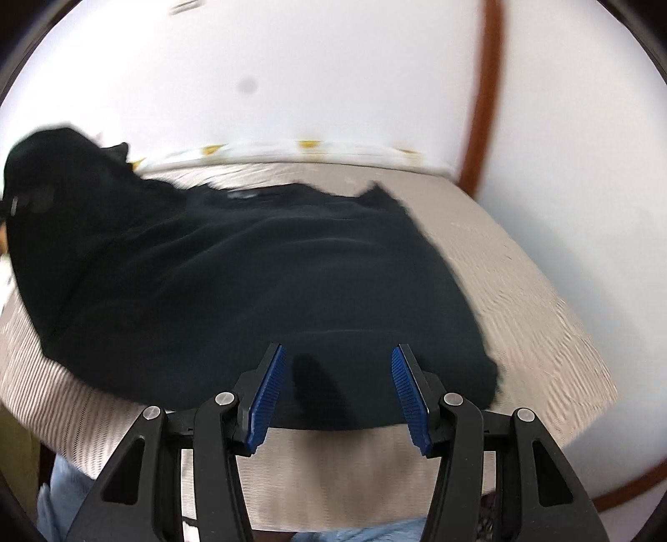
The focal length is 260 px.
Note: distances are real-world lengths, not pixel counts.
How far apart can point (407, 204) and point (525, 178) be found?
318 millimetres

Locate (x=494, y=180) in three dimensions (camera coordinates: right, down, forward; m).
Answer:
(0.388, -0.265, 0.544)

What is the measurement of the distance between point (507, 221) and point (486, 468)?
1.868 ft

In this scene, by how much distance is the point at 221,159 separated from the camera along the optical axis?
19.90 inches

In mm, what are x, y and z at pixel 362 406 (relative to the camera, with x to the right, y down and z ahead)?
(12, 72, 143)

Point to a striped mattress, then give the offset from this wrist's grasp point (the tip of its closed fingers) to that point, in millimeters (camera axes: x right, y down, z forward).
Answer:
(521, 300), offset (207, -18, 121)

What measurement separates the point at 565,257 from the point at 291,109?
66.8cm

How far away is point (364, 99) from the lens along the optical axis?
50.8 cm

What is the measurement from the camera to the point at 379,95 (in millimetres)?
504

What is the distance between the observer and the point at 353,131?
0.559m

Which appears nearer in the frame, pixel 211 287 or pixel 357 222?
pixel 211 287

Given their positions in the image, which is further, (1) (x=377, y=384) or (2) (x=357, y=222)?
(2) (x=357, y=222)

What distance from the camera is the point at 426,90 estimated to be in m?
0.496

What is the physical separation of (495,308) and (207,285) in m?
0.270

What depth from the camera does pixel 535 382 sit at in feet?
0.556

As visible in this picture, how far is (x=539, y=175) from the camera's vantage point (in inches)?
15.50

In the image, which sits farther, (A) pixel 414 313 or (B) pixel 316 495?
(A) pixel 414 313

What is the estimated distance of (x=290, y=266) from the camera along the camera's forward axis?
0.690ft
